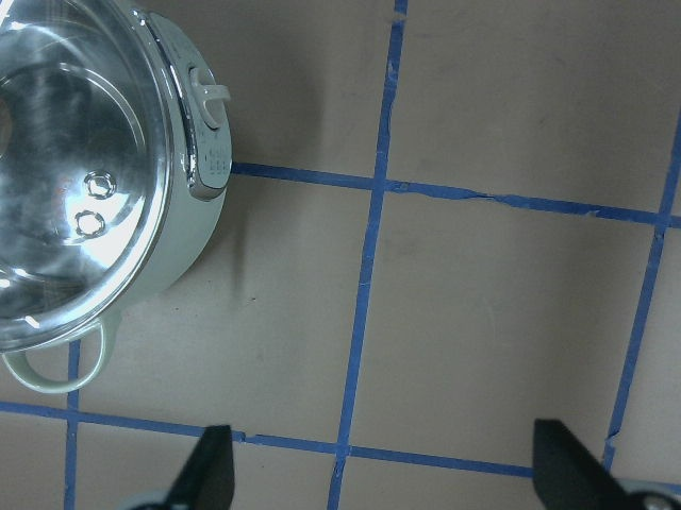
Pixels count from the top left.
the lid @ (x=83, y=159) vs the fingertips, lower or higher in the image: higher
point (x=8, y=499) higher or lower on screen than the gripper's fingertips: lower
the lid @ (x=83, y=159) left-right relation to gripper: left
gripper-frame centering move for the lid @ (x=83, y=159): left by 20.6 cm / up by 11.0 cm
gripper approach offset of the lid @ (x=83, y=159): 21.8 cm
